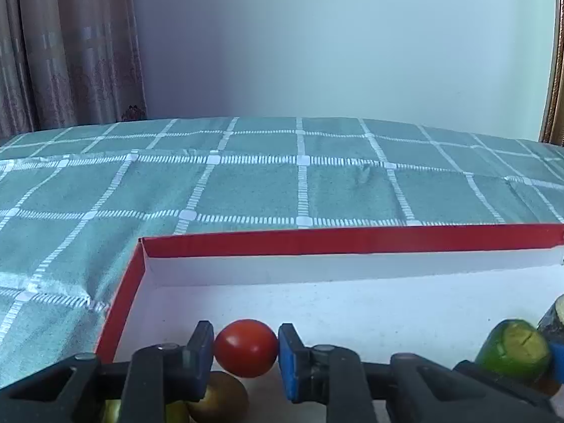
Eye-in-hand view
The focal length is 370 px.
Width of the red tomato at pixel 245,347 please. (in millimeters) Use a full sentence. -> Side to side, the width of the red tomato at pixel 245,347 is about 24 millimeters.
